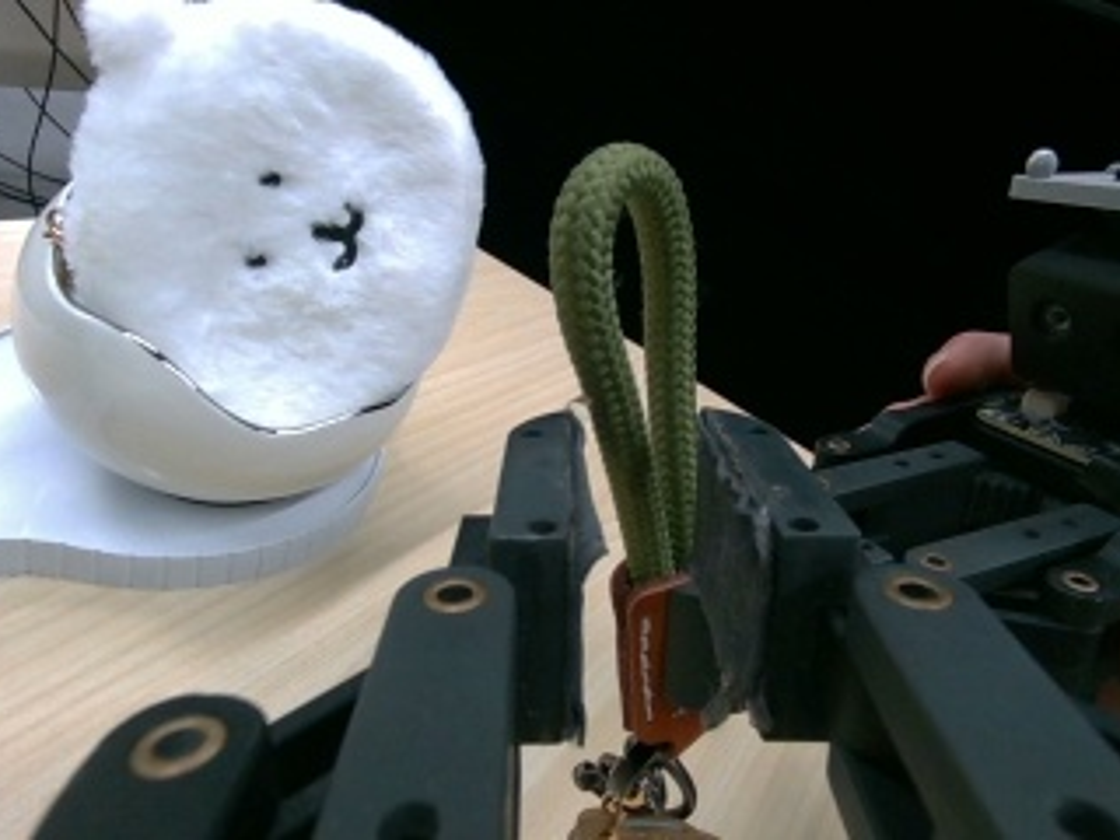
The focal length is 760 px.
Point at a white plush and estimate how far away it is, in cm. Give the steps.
Pixel: (274, 201)
Endpoints: (68, 213), (481, 213)
Size in pixels = 481 - 68 = 413 px
Actual size ≈ 12.6 cm
Depth = focal length * actual size / size in pixels = 760 * 12.6 / 413 = 23.2 cm
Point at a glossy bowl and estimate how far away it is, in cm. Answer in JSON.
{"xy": [127, 404], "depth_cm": 22.0}
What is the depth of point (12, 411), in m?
0.28
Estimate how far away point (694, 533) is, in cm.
12.3
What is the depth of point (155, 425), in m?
0.22
